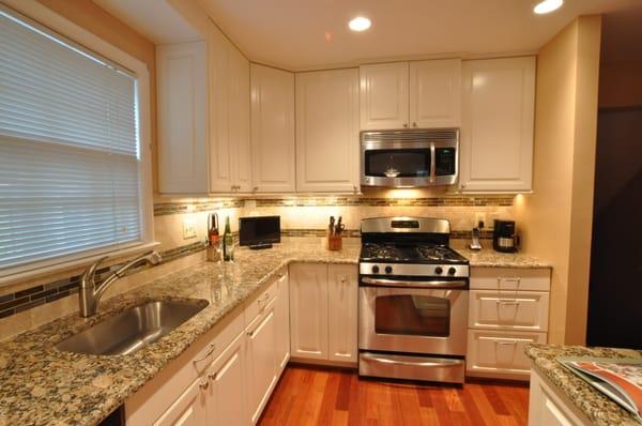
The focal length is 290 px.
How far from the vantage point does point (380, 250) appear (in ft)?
7.88

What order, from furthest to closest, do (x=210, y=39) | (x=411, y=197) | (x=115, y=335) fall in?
(x=411, y=197)
(x=210, y=39)
(x=115, y=335)

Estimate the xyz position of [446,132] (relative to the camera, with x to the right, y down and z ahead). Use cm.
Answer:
(98, -63, 228)

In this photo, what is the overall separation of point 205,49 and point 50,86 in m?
0.80

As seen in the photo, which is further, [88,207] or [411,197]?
[411,197]

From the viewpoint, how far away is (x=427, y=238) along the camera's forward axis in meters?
2.60

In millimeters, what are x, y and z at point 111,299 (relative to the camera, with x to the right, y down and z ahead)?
(-1021, 420, 1427)

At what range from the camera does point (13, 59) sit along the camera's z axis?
1041 mm

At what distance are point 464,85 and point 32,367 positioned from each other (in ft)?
9.31

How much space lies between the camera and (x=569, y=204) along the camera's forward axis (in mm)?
1798

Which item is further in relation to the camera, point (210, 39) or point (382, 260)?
point (382, 260)

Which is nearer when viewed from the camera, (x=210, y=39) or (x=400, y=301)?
(x=210, y=39)

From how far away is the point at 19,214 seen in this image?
1.07 meters

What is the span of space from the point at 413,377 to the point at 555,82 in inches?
89.5

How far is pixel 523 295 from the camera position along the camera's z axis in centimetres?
206

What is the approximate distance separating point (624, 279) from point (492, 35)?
2.08 meters

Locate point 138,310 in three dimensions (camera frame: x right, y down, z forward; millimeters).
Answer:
(-866, 465, 1388)

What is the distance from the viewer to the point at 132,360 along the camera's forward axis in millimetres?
880

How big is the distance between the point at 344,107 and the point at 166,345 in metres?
2.09

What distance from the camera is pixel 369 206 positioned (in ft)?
9.00

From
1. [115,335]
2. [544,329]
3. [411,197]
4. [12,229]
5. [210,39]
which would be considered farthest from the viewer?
[411,197]

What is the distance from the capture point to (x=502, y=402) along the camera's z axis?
6.47ft

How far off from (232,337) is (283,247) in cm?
127
